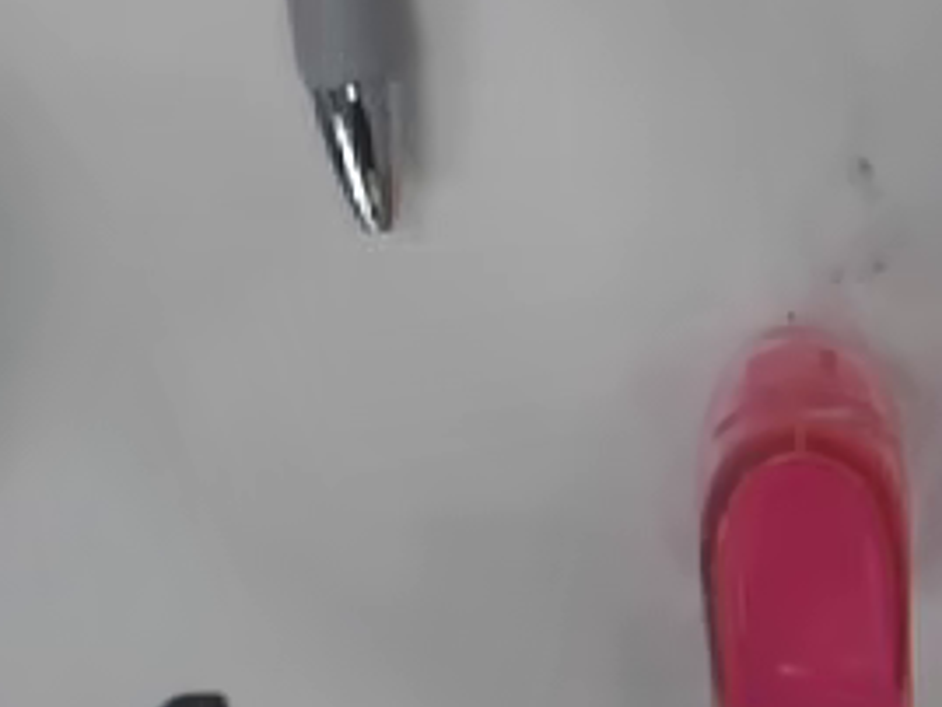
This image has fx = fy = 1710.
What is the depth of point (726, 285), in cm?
18.6
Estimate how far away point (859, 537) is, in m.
0.15
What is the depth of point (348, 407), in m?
0.19
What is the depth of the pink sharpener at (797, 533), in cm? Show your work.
Actual size ~ 1.9 cm
Endpoints: (702, 533), (912, 533)
Size in the image = 912 - 702 = 210 px
Distance = focal length * actual size / size in the image = 1710 * 1.9 / 210 = 15.5 cm
